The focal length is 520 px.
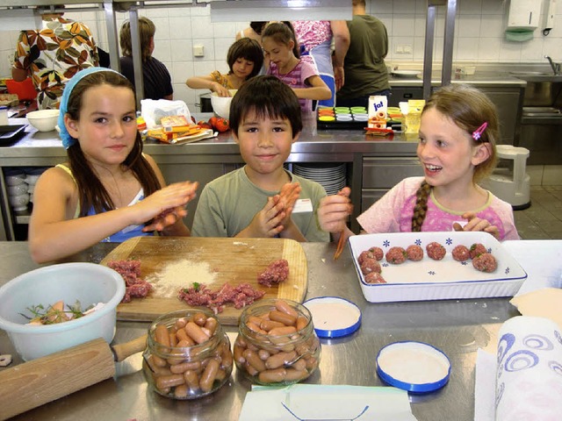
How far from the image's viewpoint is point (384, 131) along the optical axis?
274 centimetres

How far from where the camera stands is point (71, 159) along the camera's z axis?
167 cm

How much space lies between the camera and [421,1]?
516 cm

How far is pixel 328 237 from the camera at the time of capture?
182 cm

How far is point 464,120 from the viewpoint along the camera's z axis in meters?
1.56

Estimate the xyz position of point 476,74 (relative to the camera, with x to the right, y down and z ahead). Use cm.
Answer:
(193, -135, 514)

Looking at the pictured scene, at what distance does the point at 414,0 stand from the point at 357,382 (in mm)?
5028

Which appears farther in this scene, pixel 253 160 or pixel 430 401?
pixel 253 160

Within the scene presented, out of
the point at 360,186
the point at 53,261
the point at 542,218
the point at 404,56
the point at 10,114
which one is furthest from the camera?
the point at 404,56

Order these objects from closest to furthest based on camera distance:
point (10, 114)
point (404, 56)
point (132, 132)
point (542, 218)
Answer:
point (132, 132) → point (10, 114) → point (542, 218) → point (404, 56)

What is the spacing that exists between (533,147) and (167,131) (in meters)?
3.78

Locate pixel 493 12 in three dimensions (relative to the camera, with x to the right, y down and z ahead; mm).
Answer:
(2095, -1956, 5148)

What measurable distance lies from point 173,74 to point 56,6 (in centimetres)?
290

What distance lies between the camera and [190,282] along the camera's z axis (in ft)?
4.03

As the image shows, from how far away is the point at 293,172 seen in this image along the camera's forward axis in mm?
2881

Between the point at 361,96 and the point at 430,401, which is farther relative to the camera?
the point at 361,96

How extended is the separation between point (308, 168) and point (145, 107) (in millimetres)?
936

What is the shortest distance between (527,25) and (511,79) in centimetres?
63

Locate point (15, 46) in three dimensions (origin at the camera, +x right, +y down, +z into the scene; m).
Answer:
(-2.49, -1.54, 4.89)

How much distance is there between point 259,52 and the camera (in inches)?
127

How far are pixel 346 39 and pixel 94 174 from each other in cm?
248

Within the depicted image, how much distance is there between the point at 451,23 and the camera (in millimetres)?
2566

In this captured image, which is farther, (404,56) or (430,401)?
(404,56)
